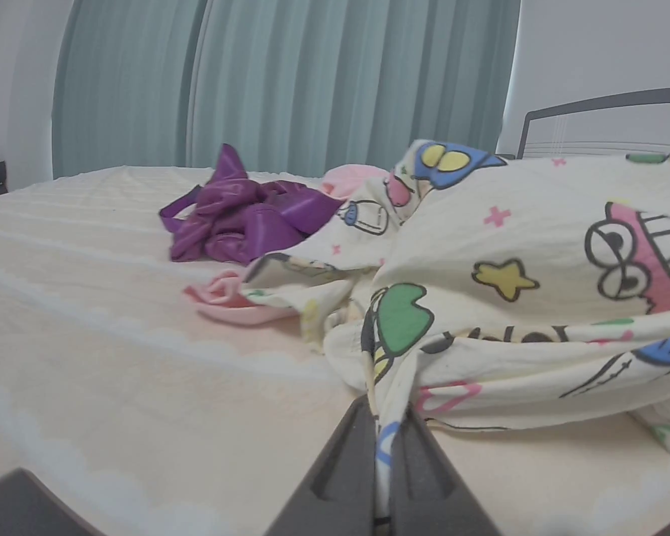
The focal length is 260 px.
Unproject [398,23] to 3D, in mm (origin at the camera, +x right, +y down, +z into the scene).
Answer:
(267, -1254, 993)

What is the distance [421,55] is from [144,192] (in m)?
1.36

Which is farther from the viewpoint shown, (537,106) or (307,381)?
(537,106)

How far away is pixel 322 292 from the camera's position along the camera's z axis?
12.9 cm

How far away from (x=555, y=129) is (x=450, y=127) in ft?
2.12

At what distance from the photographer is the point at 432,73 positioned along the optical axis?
1101 mm

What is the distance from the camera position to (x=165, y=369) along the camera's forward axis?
106mm

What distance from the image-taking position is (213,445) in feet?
0.26

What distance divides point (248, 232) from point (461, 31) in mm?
1640

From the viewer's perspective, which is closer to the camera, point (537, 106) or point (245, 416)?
point (245, 416)

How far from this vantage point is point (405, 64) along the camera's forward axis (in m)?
1.08

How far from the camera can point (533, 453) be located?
0.231 feet

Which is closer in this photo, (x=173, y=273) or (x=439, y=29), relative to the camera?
(x=173, y=273)

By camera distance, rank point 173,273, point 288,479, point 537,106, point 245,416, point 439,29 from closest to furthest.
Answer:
point 288,479 → point 245,416 → point 173,273 → point 537,106 → point 439,29

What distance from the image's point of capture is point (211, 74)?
1.20 m

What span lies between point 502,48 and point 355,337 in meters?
1.76

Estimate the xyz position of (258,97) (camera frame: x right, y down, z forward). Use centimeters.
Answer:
(-43.4, -89.1, 122.8)

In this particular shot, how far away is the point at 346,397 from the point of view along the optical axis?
0.10 m

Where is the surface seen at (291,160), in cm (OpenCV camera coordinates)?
(-24.0, -56.8, 133.7)

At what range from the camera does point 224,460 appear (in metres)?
0.07

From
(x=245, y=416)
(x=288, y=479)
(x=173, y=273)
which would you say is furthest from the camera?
(x=173, y=273)

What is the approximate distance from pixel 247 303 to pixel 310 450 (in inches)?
3.40

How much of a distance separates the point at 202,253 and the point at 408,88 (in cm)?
136.2
